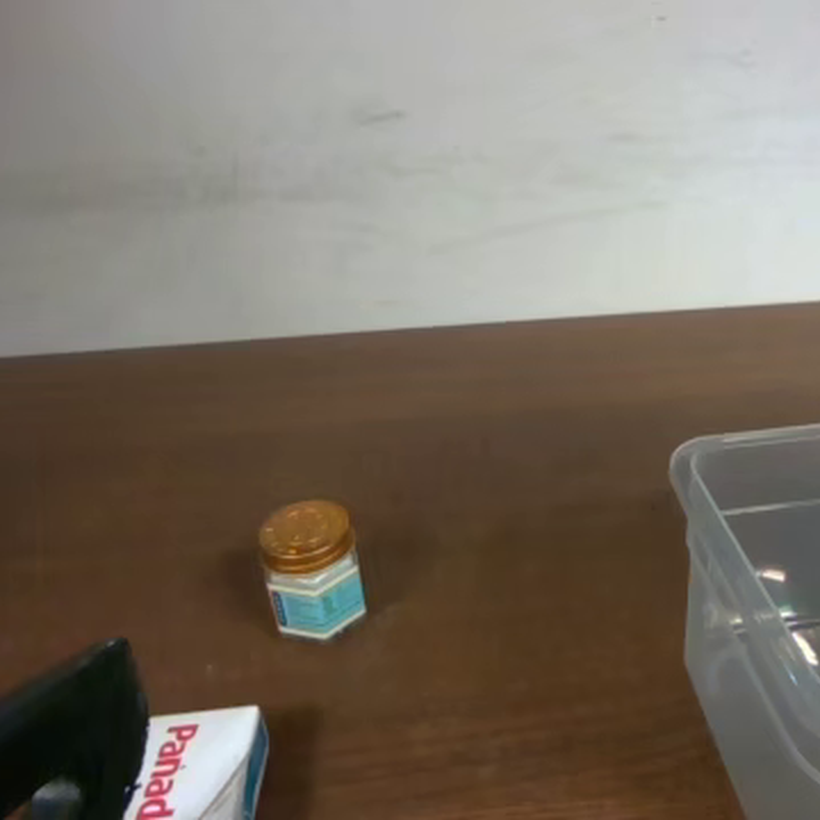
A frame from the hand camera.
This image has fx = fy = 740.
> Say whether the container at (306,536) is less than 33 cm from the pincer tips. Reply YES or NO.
YES.
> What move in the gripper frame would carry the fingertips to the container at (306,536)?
8.4 cm to the left, 11.0 cm down, 18.3 cm forward.
